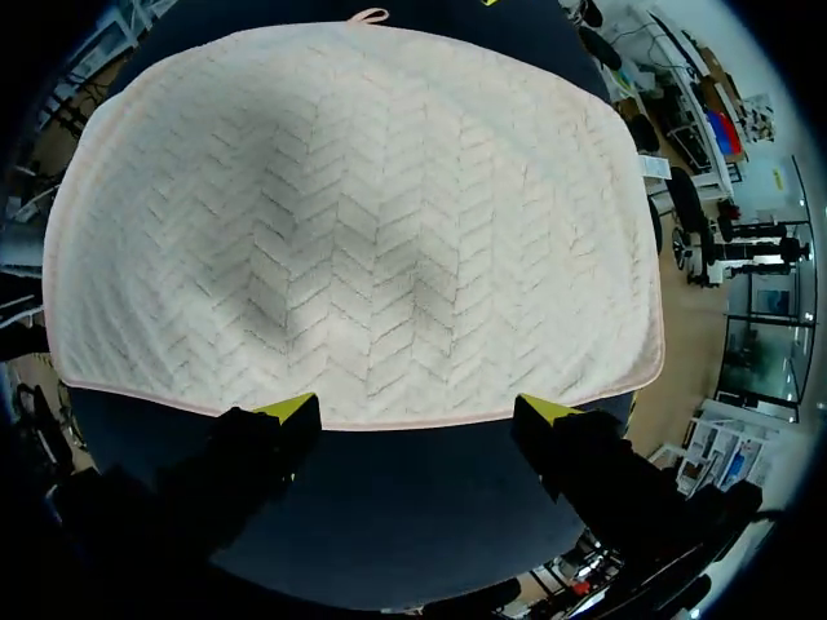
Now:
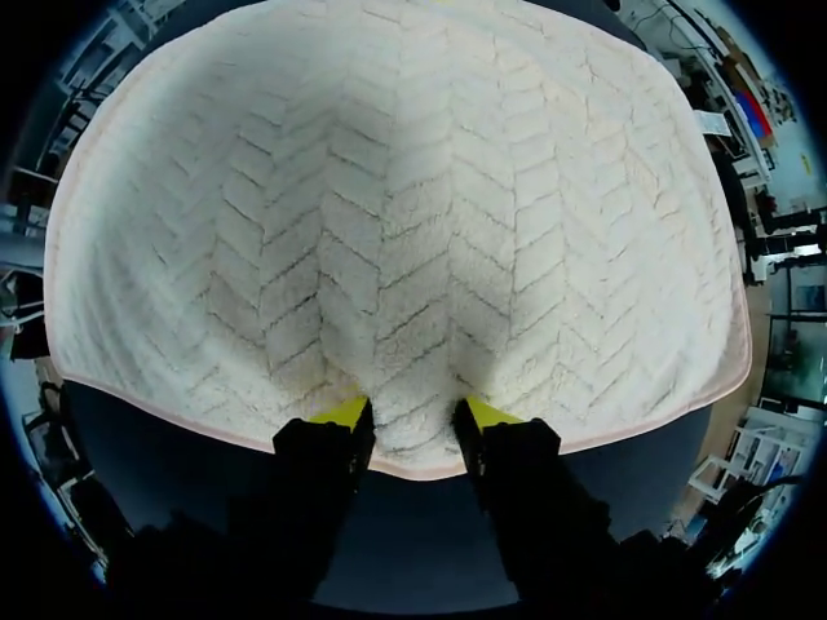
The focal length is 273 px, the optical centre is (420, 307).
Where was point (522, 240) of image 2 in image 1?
[462, 286]
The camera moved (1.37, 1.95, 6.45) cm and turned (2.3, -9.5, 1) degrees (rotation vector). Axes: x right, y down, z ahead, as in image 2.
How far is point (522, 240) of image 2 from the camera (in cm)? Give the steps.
Match in image 1: (462, 286)
Lens distortion: too large to triangulate
Depth: about 10.3 cm
